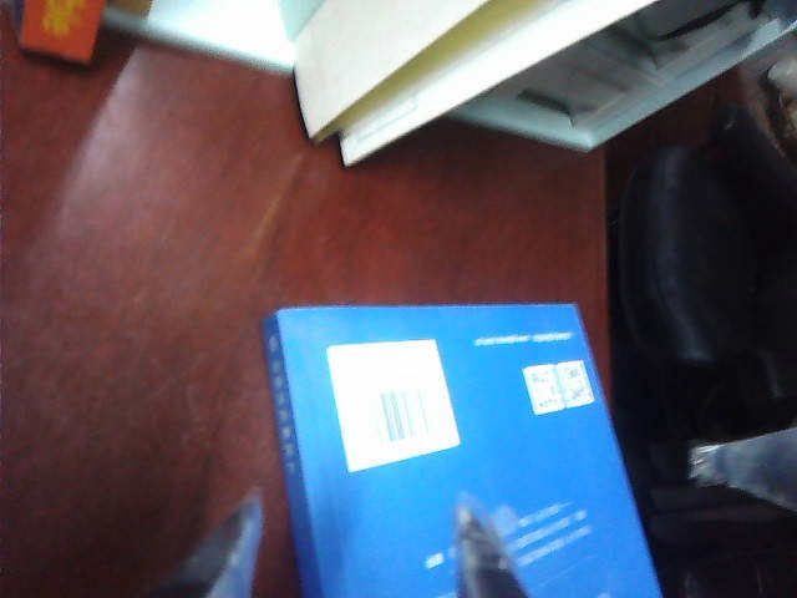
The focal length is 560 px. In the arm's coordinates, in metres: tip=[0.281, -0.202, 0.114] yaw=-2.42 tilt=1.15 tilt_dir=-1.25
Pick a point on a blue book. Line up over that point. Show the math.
Blue book: at (473, 461)
Where the gripper would land: (224, 552)
Error right in the image ≈ 0.088 m
Error up in the image ≈ 0.037 m
Image right, in the arm's axes = (cos(yaw), sin(yaw)) = (cos(-2.42), sin(-2.42)) = (-0.751, -0.661)
Image up, in the arm's axes = (-sin(yaw), cos(yaw)) = (0.661, -0.751)
Move = error right * image right + error up * image up = 0.088 * (-0.751, -0.661) + 0.037 * (0.661, -0.751) = (-0.042, -0.086) m
Goal = tip + move = (0.281, -0.202) + (-0.042, -0.086) = (0.239, -0.288) m
Distance to move = sqrt((-0.042)^2 + (-0.086)^2) = 0.096 m
Already lined up (within 0.02 m)? 0.096 >= 0.02, so no
